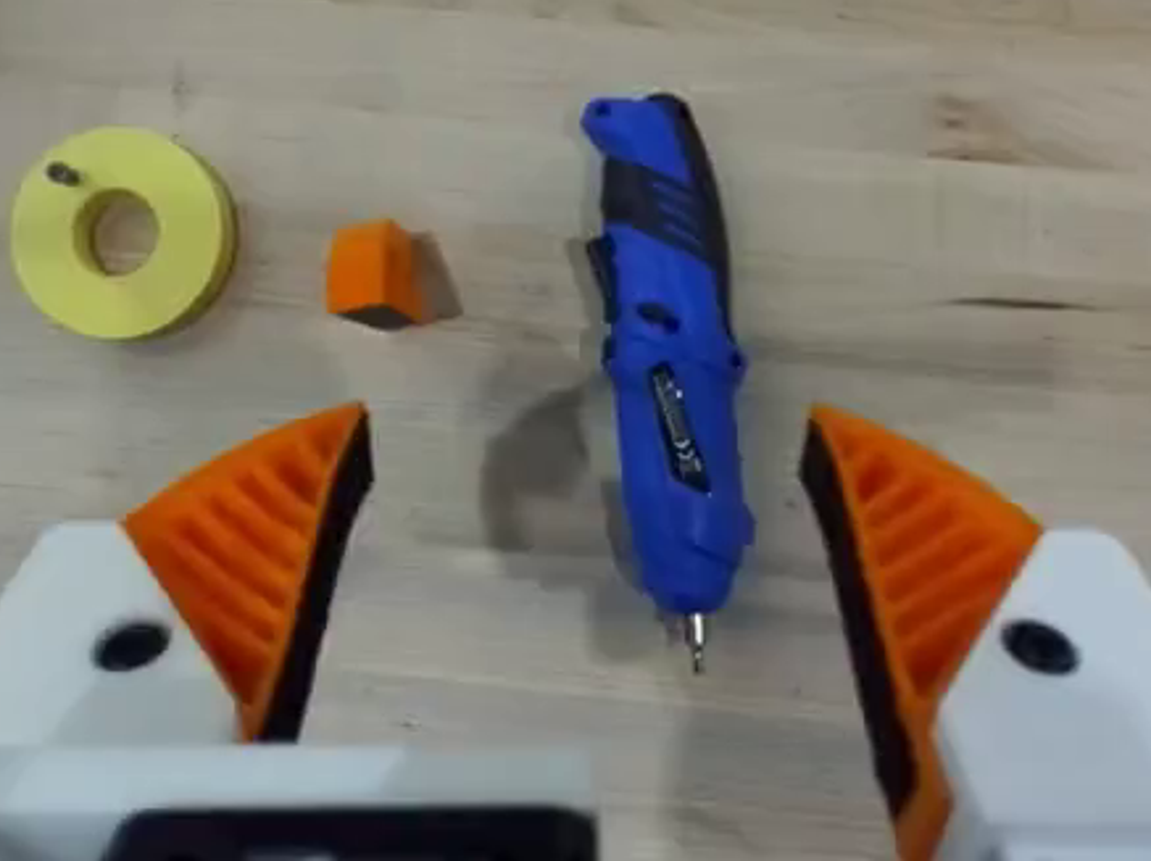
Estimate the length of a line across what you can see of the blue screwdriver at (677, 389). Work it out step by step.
Actual span ≈ 20.3 cm
Opposite edges: (637, 101), (710, 615)
Apparent span = √((710 - 637)² + (615 - 101)²) = 519 px
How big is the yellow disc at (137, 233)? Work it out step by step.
Actual span ≈ 9.4 cm
Opposite edges: (11, 233), (235, 233)
Apparent span = 235 - 11 = 224 px
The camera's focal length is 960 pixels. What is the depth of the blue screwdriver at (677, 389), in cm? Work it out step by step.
Distance from the camera = focal length × actual span / apparent span = 960 × 20.3 / 519 = 37.5 cm
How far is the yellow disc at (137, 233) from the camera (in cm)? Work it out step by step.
Distance from the camera = focal length × actual span / apparent span = 960 × 9.4 / 224 = 40.3 cm
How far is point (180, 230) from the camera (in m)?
0.402
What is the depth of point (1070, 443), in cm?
40.5
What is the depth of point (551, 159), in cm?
41.5
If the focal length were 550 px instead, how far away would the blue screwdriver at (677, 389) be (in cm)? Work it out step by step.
Distance from the camera = focal length × actual span / apparent span = 550 × 20.3 / 519 = 21.5 cm
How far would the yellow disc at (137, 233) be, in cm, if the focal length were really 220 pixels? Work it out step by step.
Distance from the camera = focal length × actual span / apparent span = 220 × 9.4 / 224 = 9.2 cm
